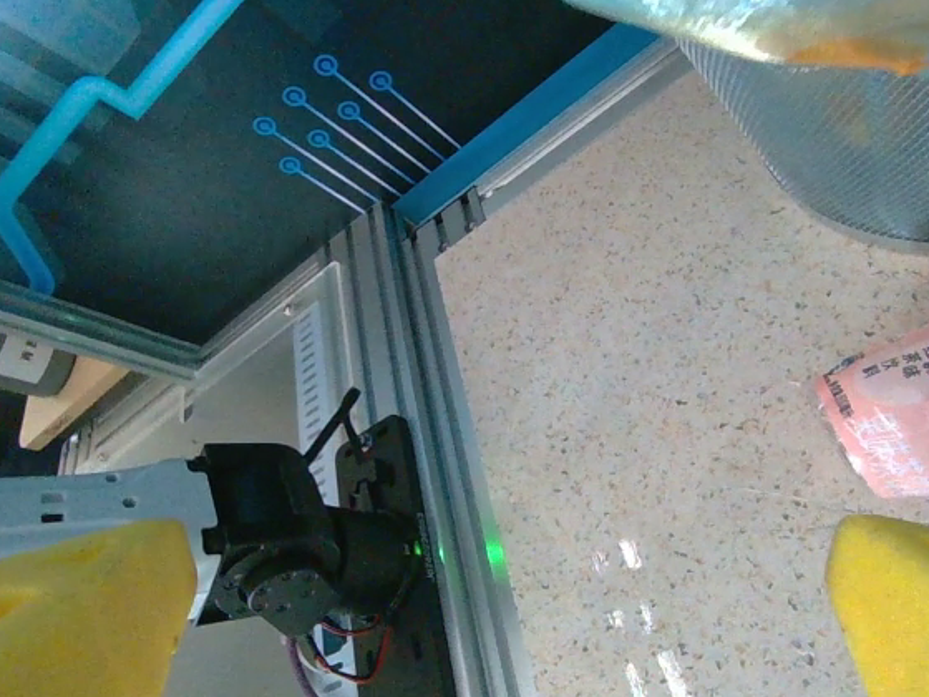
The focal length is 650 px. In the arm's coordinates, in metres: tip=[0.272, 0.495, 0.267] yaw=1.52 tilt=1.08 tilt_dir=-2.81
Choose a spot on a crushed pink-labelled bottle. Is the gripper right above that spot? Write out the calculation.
Crushed pink-labelled bottle: pixel (924, 410)
Going straight down, the gripper lands at: (846, 619)
Gap right in the image: about 0.053 m
Gap up in the image: about 0.063 m
Image right, in the arm's axes = (cos(yaw), sin(yaw)) = (cos(1.52), sin(1.52)) = (0.051, 0.999)
Image up, in the arm's axes = (-sin(yaw), cos(yaw)) = (-0.999, 0.051)
Move = gap right * image right + gap up * image up = 0.053 * (0.051, 0.999) + 0.063 * (-0.999, 0.051) = (-0.060, 0.056) m
Goal = tip + move = (0.272, 0.495) + (-0.060, 0.056) = (0.212, 0.551) m
Length of the move = sqrt((-0.060)^2 + 0.056^2) = 0.082 m
Lined up (within 0.02 m)? 0.082 >= 0.02, so no
